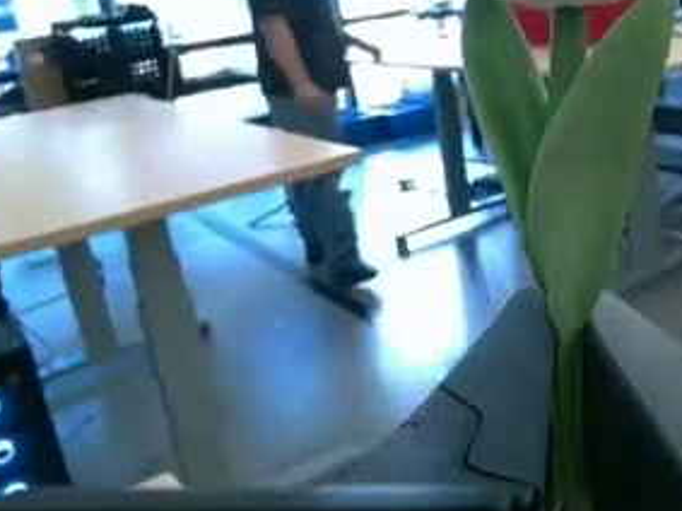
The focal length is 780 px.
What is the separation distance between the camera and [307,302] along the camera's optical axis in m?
3.212

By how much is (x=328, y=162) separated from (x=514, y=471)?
1494 millimetres

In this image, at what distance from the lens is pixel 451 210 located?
368.7 cm

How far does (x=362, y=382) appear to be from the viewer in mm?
2541

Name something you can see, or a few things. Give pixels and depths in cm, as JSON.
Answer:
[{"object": "person", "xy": [302, 56], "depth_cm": 283.7}]

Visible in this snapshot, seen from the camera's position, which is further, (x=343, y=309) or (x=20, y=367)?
(x=343, y=309)

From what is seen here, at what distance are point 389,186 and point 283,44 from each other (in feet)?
5.688

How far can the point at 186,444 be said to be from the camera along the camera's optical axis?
1.858m

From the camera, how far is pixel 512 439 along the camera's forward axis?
6.5cm

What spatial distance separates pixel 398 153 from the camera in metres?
5.031

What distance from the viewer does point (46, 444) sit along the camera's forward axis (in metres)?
2.110

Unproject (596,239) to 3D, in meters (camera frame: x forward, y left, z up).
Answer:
(0.093, -0.031, 0.002)

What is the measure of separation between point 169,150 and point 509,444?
1903 millimetres

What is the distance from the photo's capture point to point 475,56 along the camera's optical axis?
10.3 centimetres

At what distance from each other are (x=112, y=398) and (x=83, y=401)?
8.7cm

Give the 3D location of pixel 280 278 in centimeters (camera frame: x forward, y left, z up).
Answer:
(352.7, 24.0, -9.3)

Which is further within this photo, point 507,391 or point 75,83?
point 75,83
